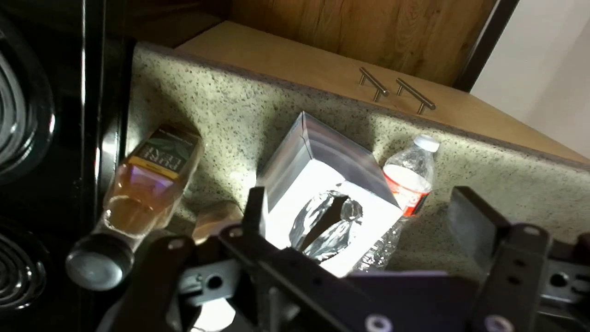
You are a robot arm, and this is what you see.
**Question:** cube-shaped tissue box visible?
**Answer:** yes

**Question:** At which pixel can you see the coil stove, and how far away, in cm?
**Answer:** <64, 185>, 38.3 centimeters

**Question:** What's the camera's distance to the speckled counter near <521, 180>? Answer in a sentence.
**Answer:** Looking through the camera, the speckled counter near <521, 180> is about 48.0 centimeters away.

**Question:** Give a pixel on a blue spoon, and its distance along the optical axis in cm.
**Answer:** I can't answer that: there isn't a blue spoon in the photo.

